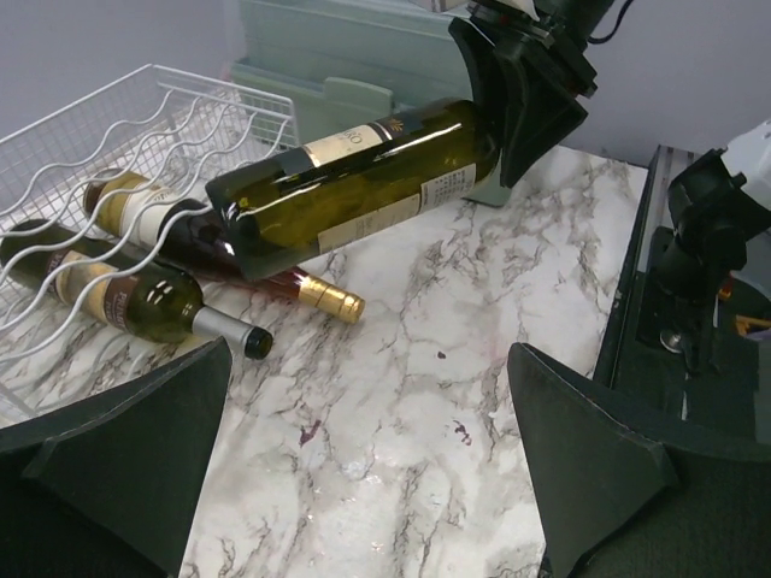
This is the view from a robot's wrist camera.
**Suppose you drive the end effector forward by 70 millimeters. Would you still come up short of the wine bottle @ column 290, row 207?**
yes

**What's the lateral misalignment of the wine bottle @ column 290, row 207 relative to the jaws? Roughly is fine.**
left by 54 millimeters

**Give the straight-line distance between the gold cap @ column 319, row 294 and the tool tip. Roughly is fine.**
approximately 327 millimeters

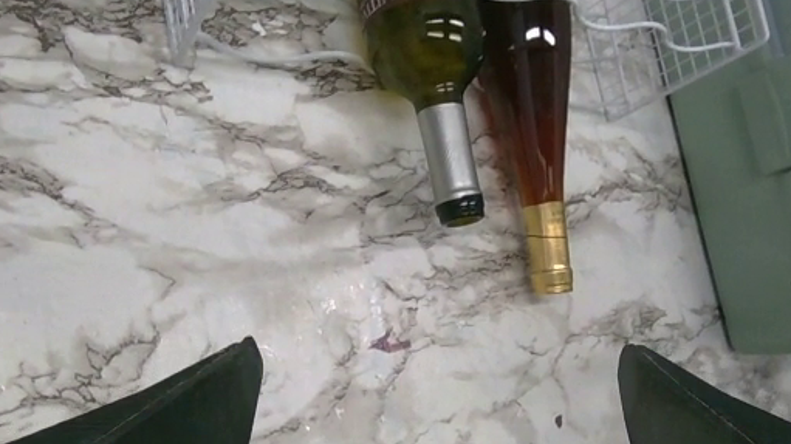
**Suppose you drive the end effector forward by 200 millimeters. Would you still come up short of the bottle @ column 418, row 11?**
yes

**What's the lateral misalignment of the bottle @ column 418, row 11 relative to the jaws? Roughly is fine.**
left by 20 millimeters

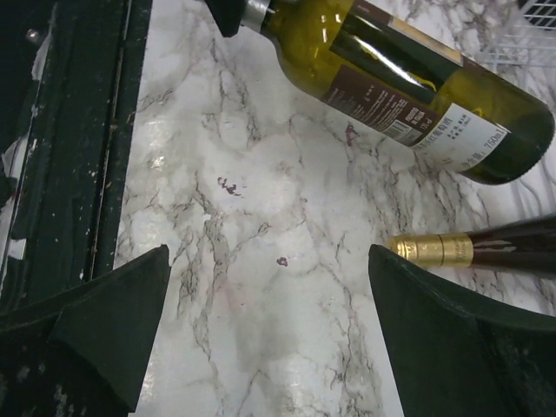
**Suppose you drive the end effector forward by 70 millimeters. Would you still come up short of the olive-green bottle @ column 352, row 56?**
yes

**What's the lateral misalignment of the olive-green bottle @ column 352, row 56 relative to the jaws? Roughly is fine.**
right by 54 millimeters

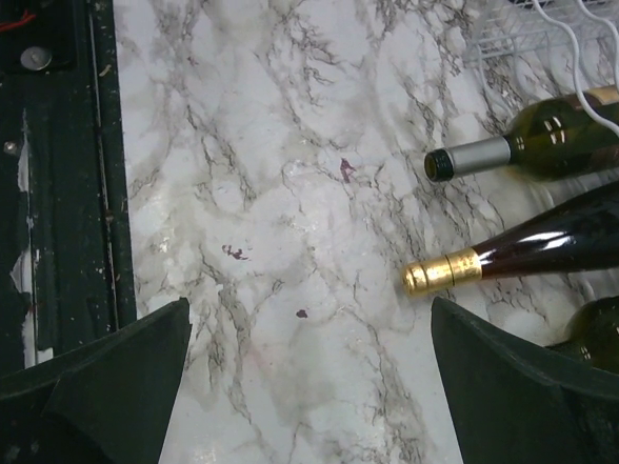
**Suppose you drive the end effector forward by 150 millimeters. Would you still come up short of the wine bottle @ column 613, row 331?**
no

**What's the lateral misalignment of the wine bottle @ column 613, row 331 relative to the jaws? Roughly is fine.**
right by 222 millimeters

